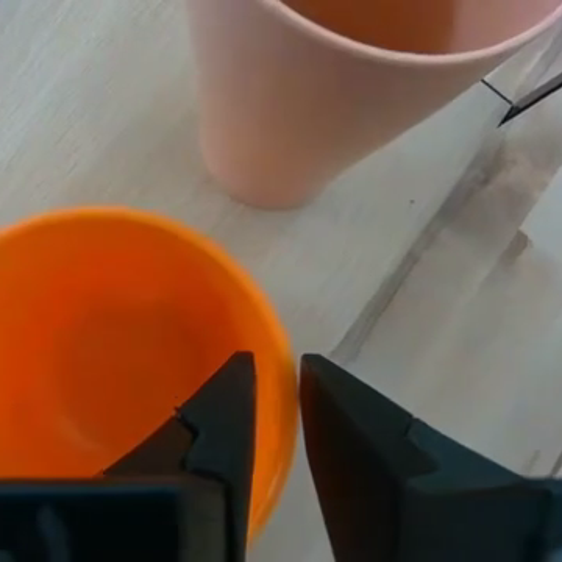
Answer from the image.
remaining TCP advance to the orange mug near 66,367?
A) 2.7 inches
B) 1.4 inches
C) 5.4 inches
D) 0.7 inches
B
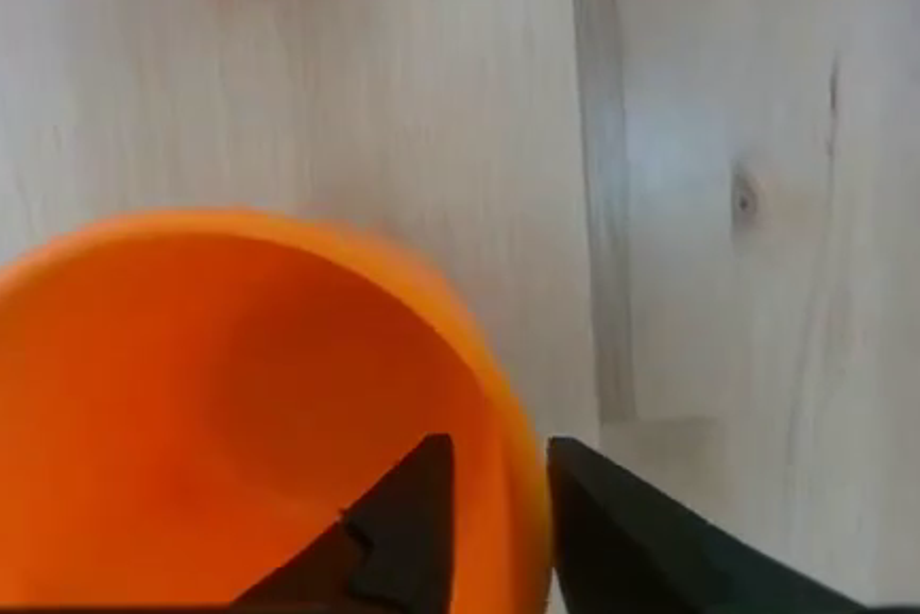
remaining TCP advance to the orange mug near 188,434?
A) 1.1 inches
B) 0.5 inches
A
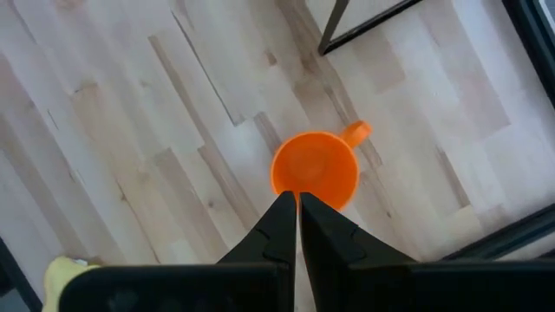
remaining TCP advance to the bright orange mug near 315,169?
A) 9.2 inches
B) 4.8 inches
A
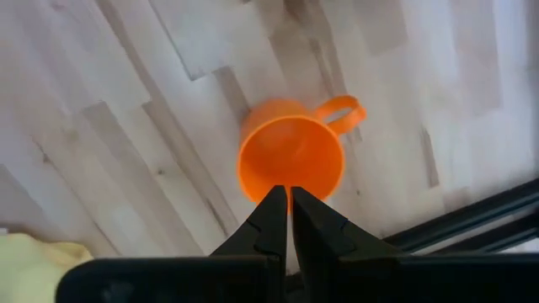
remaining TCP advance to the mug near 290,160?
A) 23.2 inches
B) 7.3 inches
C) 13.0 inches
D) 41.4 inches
B
